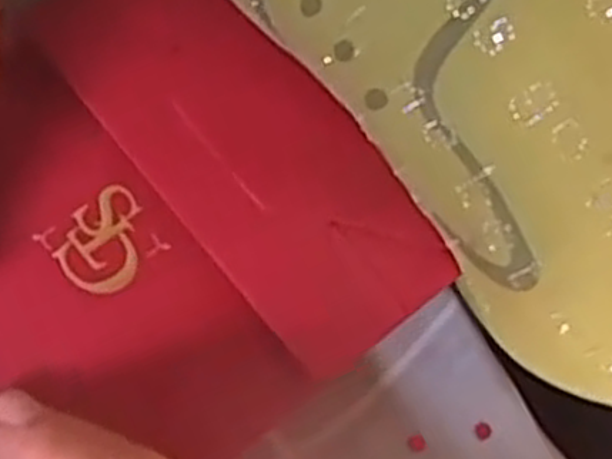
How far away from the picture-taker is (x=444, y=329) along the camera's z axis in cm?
32.1

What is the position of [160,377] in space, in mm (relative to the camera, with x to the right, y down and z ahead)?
(-39, 40, 280)

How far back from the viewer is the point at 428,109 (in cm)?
28.4

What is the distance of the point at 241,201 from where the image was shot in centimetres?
30.1

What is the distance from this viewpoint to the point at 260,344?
0.949 ft

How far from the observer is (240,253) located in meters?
0.297

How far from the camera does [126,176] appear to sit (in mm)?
298

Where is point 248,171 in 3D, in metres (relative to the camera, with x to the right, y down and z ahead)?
(-0.017, -0.017, 0.304)

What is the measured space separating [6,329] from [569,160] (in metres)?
0.150

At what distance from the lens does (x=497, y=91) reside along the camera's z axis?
0.271 metres

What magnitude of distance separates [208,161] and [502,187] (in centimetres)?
8.2

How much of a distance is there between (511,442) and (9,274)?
0.502ft

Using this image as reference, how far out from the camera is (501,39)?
0.265m

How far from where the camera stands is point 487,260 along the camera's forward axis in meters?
0.287

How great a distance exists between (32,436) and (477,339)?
0.459 feet

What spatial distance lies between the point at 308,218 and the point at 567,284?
7.3 centimetres

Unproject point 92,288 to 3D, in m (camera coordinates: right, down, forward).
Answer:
(-0.059, 0.016, 0.285)
